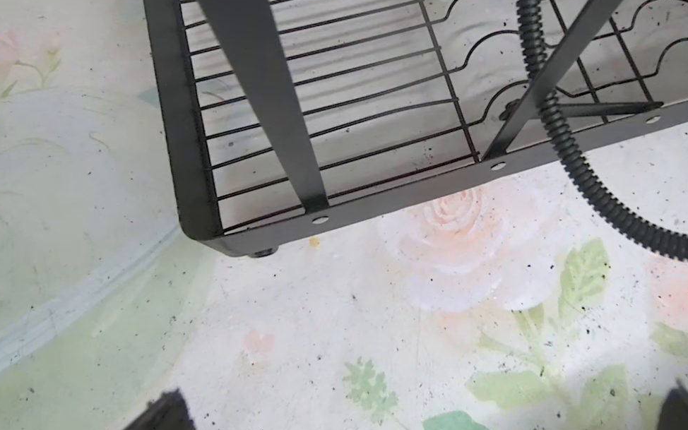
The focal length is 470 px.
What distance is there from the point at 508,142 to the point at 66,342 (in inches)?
10.05

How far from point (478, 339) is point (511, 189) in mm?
90

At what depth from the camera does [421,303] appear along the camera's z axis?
287 millimetres

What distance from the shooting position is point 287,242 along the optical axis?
0.27m

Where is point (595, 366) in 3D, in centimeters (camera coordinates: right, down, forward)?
(15.0, 8.3, 27.2)

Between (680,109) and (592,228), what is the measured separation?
0.09 meters

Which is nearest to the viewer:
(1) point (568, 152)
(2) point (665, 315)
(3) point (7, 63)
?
(1) point (568, 152)

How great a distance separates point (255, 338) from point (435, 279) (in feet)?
0.35

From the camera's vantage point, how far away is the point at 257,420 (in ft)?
0.92

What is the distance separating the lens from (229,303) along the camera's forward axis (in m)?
0.29

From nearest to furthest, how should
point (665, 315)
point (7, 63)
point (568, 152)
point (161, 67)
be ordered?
point (568, 152)
point (161, 67)
point (665, 315)
point (7, 63)

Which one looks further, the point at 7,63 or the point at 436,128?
the point at 7,63

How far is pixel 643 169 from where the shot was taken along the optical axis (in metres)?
0.29

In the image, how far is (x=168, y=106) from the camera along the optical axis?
0.827 feet

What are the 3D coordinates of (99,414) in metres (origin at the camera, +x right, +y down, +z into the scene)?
(-0.122, 0.093, 0.288)

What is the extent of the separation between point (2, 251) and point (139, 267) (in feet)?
0.24

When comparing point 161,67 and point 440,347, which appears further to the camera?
point 440,347

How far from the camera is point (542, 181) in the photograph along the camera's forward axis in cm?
29.6

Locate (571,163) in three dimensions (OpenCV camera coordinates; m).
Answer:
(0.092, -0.020, 0.179)

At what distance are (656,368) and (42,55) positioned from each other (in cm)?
42.3

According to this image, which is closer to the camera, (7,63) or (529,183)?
(529,183)

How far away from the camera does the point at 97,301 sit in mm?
299

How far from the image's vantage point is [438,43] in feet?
0.97
